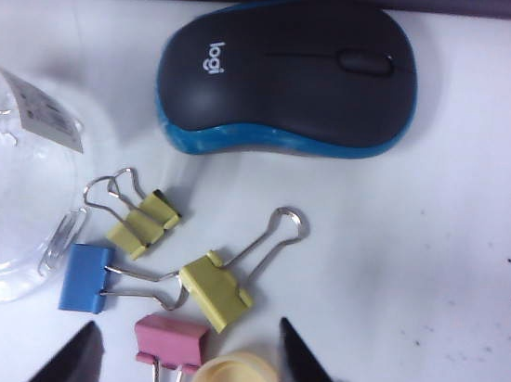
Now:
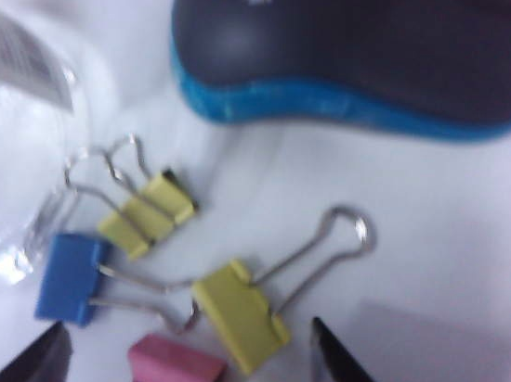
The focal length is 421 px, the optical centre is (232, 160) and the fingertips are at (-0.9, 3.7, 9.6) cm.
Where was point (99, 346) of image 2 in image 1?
[111, 326]
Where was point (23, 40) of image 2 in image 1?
[48, 101]
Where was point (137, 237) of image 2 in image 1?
[137, 241]
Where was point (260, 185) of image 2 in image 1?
[226, 195]
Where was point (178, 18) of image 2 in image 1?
[162, 84]
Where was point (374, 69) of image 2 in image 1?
[294, 115]
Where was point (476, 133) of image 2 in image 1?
[361, 153]
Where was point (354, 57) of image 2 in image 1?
[281, 108]
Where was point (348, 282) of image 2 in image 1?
[291, 259]
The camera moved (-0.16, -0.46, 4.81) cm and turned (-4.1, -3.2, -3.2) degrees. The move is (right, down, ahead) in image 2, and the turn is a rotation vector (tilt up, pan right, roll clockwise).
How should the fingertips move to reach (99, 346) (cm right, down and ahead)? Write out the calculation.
Same point in image 1: (111, 326)
Lens distortion: small
Without the rotation = (111, 326) rotated by (4.1, 3.2, 3.2) degrees = (131, 284)
Disparity in y = 284 - 346 = -62 px
Pixels from centre = 284 - 160 = 124 px
Depth = (focal length * move down - pixels from centre * move ahead) / disparity = (421 * (-0.46) - 124 * 4.81) / (-62) = (-193.66 - 596.44) / (-62) = -790.1 / (-62) = 12.7 cm
Right of the camera = (x - centre x) * depth / focal length = (99 - 232) * 12.7 / 421 = -4.0 cm
Down from the camera = (y - centre y) * depth / focal length = (346 - 160) * 12.7 / 421 = 5.6 cm
Offset = (right, down, depth) - fingertips = (-4.0, 5.6, 12.7) - (-0.9, 3.7, 9.6) = (-3.1, 1.9, 3.1) cm
Between the fingers? no
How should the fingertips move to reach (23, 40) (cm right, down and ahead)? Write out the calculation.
Same point in image 1: (48, 101)
Lens distortion: small
Without the rotation = (48, 101) rotated by (4.1, 3.2, 3.2) degrees = (77, 62)
Disparity in x = 77 - 23 = 54 px
Pixels from centre = 77 - 232 = -155 px
Depth = (focal length * move right - pixels from centre * move ahead) / disparity = (421 * (-0.16) - (-155) * 4.81) / 54 = (-67.36 - (-745.55)) / 54 = 678.19 / 54 = 12.6 cm
Right of the camera = (x - centre x) * depth / focal length = (23 - 232) * 12.6 / 421 = -6.3 cm
Down from the camera = (y - centre y) * depth / focal length = (40 - 160) * 12.6 / 421 = -3.6 cm
Offset = (right, down, depth) - fingertips = (-6.3, -3.6, 12.6) - (-0.9, 3.7, 9.6) = (-5.4, -7.3, 3.0) cm
Between the fingers? no
